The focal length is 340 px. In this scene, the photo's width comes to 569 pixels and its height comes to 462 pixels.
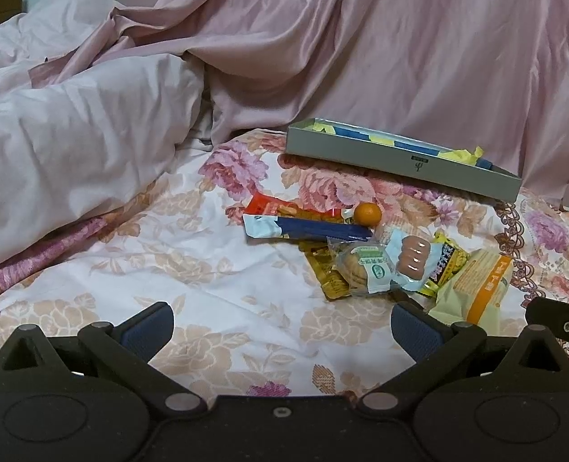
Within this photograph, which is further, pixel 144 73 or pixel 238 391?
pixel 144 73

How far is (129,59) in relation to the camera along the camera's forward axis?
15.03 inches

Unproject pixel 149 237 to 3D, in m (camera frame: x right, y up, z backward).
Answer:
(-0.151, -0.008, -0.356)

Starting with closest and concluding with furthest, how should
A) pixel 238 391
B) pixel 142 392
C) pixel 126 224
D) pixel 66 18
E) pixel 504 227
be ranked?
pixel 142 392 < pixel 238 391 < pixel 126 224 < pixel 504 227 < pixel 66 18

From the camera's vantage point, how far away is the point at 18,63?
0.398 metres

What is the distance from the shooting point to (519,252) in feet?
1.390

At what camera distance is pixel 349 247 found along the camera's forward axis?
341 millimetres

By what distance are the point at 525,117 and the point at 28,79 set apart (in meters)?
1.097

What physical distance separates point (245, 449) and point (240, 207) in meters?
0.419

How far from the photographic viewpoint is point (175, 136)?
0.483 meters

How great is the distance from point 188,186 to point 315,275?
25.0 cm

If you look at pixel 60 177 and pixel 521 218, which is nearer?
pixel 60 177

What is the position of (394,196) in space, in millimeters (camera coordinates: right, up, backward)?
(156, 49, -459)

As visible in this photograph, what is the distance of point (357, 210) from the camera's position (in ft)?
1.417

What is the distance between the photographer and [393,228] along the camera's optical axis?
1.337ft

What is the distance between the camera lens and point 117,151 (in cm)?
34.5

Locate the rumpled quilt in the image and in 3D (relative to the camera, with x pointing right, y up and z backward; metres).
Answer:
[31,148], at (-0.233, 0.075, -0.238)

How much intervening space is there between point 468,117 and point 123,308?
800 mm
